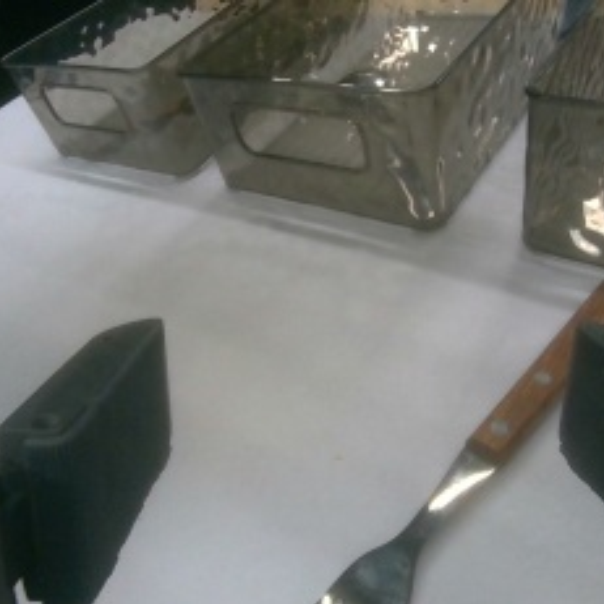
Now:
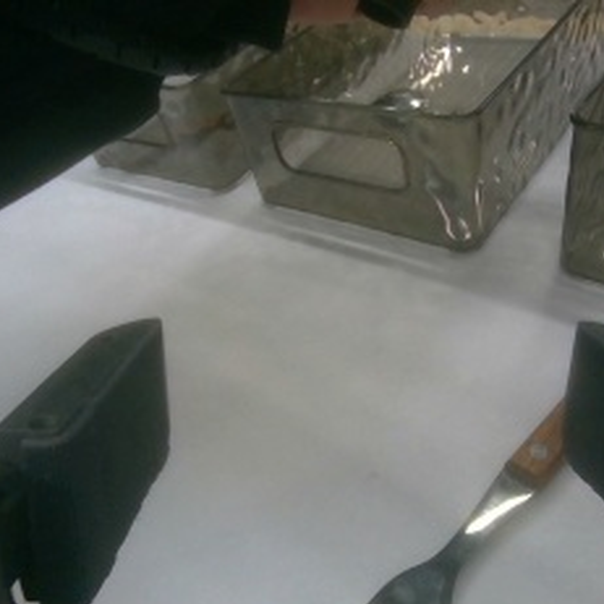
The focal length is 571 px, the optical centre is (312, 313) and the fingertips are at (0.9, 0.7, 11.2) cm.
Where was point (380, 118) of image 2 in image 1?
[339, 97]
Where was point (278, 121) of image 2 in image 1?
[236, 103]
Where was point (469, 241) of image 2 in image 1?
[432, 220]
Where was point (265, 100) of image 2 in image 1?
[223, 81]
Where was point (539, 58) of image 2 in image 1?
[497, 32]
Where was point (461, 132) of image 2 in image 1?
[418, 108]
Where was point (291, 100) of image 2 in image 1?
[250, 81]
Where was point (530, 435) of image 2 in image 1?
[491, 412]
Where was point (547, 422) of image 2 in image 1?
[508, 398]
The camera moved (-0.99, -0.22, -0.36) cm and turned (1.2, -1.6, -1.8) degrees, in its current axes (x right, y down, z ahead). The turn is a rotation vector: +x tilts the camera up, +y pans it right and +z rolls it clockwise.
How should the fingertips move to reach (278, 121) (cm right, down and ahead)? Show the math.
Match in image 1: (236, 103)
Lens distortion: small
With the camera's turn undone = (236, 103) rotated by (-1.2, 1.6, 1.8) degrees = (259, 115)
Disparity in x = 259 − 278 = -19 px
Pixels from centre = 259 − 312 = -53 px
Depth = (focal length × move right − pixels from centre × move ahead) ÷ disparity = (571 × (-0.99) − (-53) × (-0.36)) ÷ (-19) = (-565.29 − 19.08) ÷ (-19) = -584.37 ÷ (-19) = 30.8 cm
Right of the camera = (x − centre x) × depth ÷ focal length = (278 − 312) × 30.8 ÷ 571 = -1.8 cm
Down from the camera = (y − centre y) × depth ÷ focal length = (121 − 313) × 30.8 ÷ 571 = -10.4 cm
From the fingertips = (right, down, depth) − fingertips = (-1.8, -10.4, 30.8) − (0.9, 0.7, 11.2) = (-2.7, -11.1, 19.6) cm
Between the fingers? no
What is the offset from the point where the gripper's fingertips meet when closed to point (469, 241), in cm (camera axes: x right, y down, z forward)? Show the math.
Match in image 1: (432, 220)
Lens distortion: small
With the camera's turn undone = (432, 220) rotated by (-1.2, 1.6, 1.8) degrees = (451, 236)
Disparity in x = 451 − 469 = -18 px
Pixels from centre = 451 − 312 = 139 px
Depth = (focal length × move right − pixels from centre × move ahead) ÷ disparity = (571 × (-0.99) − 139 × (-0.36)) ÷ (-18) = (-565.29 − (-50.04)) ÷ (-18) = -515.25 ÷ (-18) = 28.6 cm
Right of the camera = (x − centre x) × depth ÷ focal length = (469 − 312) × 28.6 ÷ 571 = 7.9 cm
Down from the camera = (y − centre y) × depth ÷ focal length = (241 − 313) × 28.6 ÷ 571 = -3.6 cm
From the fingertips = (right, down, depth) − fingertips = (7.9, -3.6, 28.6) − (0.9, 0.7, 11.2) = (7.0, -4.3, 17.4) cm
Between the fingers? no
